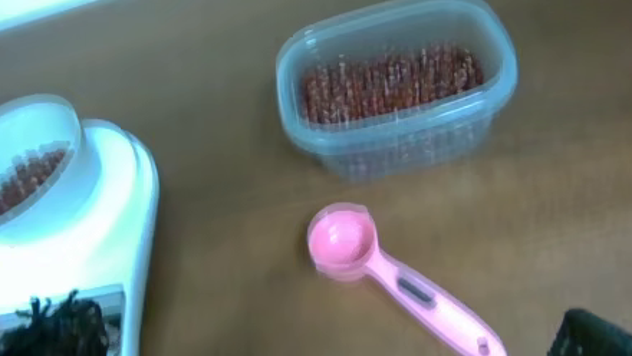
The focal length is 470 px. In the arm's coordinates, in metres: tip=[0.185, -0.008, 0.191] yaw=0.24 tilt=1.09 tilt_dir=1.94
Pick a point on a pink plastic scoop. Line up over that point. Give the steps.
Pink plastic scoop: at (346, 253)
Where the gripper would land: below the picture
Offset right in the picture ≈ -0.039 m
Offset up in the picture ≈ 0.115 m
Picture right, in the arm's axes = (cos(yaw), sin(yaw)) = (cos(0.24), sin(0.24)) = (0.971, 0.238)
Picture up, in the arm's axes = (-sin(yaw), cos(yaw)) = (-0.238, 0.971)
Move = offset right × picture right + offset up × picture up = -0.039 × (0.971, 0.238) + 0.115 × (-0.238, 0.971) = (-0.065, 0.102) m
Target = tip + move = (0.185, -0.008) + (-0.065, 0.102) = (0.120, 0.094) m
Length of the move = √((-0.065)² + 0.102²) = 0.121 m
Lined up before the move (within 0.02 m)? 0.121 ≥ 0.02, so no
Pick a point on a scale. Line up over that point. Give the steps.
Scale: at (62, 249)
Where the gripper would land: below the picture
Offset right in the picture ≈ -0.244 m
Offset up in the picture ≈ 0.121 m
Picture right, in the arm's axes = (cos(yaw), sin(yaw)) = (cos(0.24), sin(0.24)) = (0.971, 0.238)
Picture up, in the arm's axes = (-sin(yaw), cos(yaw)) = (-0.238, 0.971)
Move = offset right × picture right + offset up × picture up = -0.244 × (0.971, 0.238) + 0.121 × (-0.238, 0.971) = (-0.266, 0.059) m
Target = tip + move = (0.185, -0.008) + (-0.266, 0.059) = (-0.081, 0.051) m
Length of the move = √((-0.266)² + 0.059²) = 0.272 m
Lined up before the move (within 0.02 m)? 0.272 ≥ 0.02, so no
